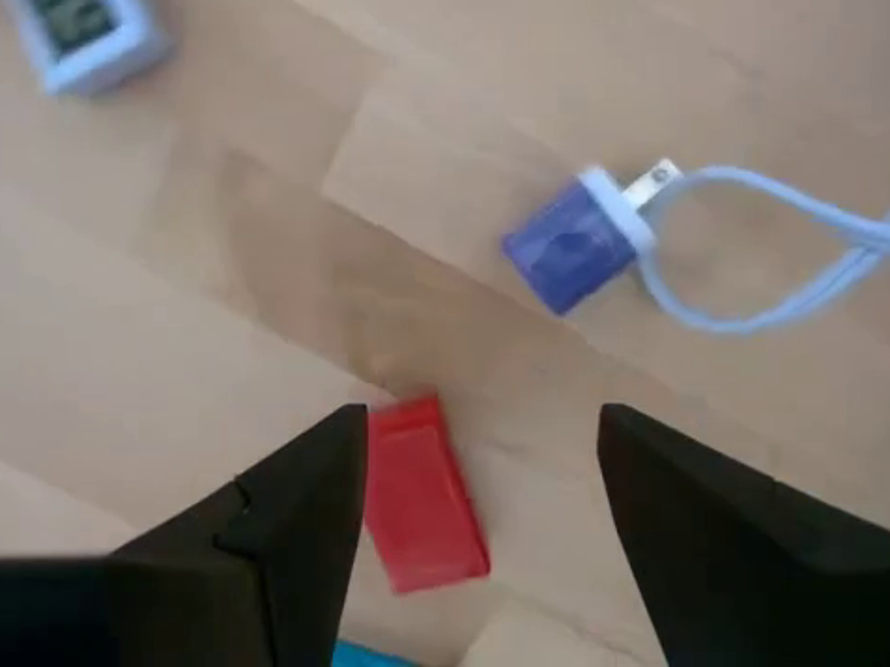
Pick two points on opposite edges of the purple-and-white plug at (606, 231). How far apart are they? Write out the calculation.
True size ≈ 2.6 cm
Edge pixels: (572, 185), (630, 262)
Size in the image = sqrt((630 - 572)^2 + (262 - 185)^2) = 96 px
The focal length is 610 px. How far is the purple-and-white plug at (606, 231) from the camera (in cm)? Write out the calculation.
Depth = focal length * true size / size in the image = 610 * 2.6 / 96 = 16.5 cm
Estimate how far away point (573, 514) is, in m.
0.204
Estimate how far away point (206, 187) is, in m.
0.189
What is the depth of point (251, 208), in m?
0.190
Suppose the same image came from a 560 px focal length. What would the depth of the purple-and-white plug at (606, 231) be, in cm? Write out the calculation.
Depth = focal length * true size / size in the image = 560 * 2.6 / 96 = 15.2 cm
